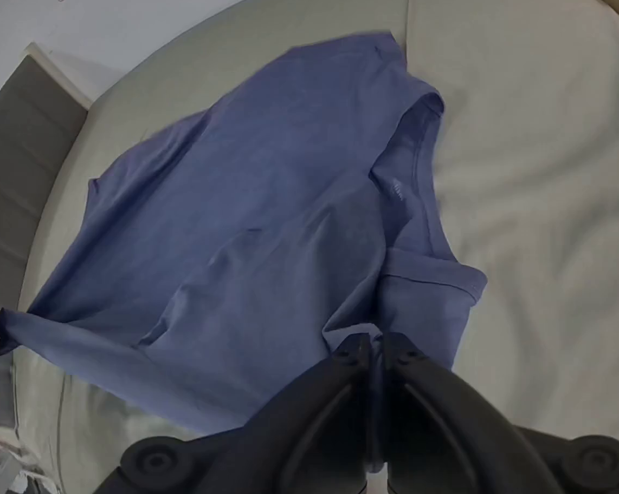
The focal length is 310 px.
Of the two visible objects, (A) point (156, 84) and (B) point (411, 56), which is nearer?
(B) point (411, 56)

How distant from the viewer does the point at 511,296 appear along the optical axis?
0.18m

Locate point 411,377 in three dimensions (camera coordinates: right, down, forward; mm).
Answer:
(26, 37, 77)

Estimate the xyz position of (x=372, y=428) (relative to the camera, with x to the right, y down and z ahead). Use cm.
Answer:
(1.7, 5.9, 8.8)

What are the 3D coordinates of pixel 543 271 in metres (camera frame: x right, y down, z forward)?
(0.167, 0.023, 0.179)

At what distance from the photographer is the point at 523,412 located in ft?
0.51

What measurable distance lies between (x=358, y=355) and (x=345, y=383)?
0.046 feet

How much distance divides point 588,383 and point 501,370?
0.225 feet

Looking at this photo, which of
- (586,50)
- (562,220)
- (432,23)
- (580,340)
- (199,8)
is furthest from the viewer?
(199,8)

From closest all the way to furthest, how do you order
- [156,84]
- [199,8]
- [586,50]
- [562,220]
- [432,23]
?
[562,220] < [586,50] < [432,23] < [156,84] < [199,8]

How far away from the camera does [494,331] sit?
0.18m

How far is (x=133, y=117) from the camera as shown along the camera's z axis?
598 millimetres

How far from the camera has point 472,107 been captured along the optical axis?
0.25 metres

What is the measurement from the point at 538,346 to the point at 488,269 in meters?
0.07

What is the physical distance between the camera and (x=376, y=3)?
0.39 m

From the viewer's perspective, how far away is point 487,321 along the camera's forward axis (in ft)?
0.62

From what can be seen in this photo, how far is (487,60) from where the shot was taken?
0.26 meters

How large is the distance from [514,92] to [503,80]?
0.90 inches

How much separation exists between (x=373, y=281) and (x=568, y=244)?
6.05 inches

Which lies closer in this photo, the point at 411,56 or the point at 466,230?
the point at 466,230

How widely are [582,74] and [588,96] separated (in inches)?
1.42

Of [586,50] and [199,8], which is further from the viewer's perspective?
[199,8]

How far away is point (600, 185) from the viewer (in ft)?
0.56
